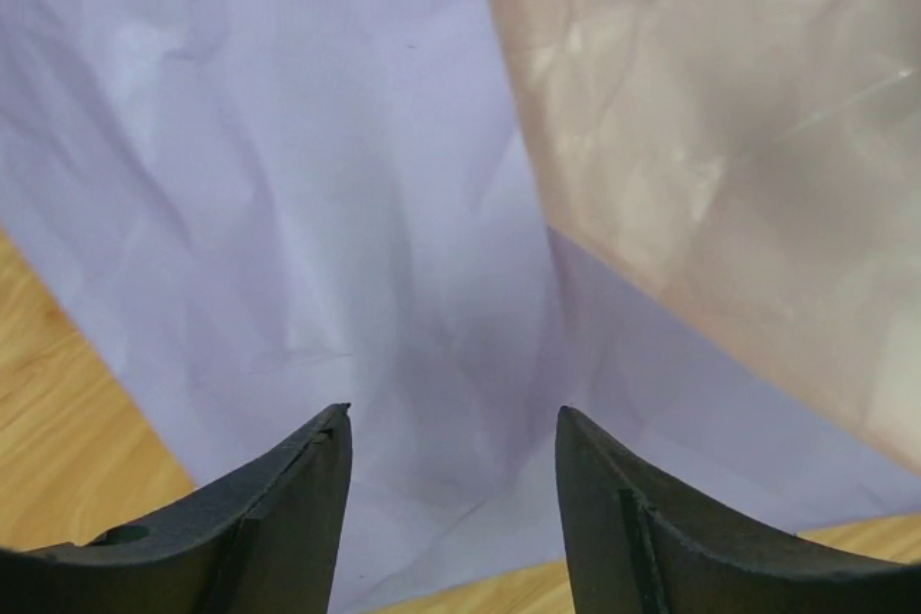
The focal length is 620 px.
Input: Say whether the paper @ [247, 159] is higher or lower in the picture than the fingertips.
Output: Higher.
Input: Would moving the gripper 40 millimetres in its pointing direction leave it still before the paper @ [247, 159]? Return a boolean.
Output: True
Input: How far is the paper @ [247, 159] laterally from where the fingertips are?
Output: Left: 6.2 centimetres.
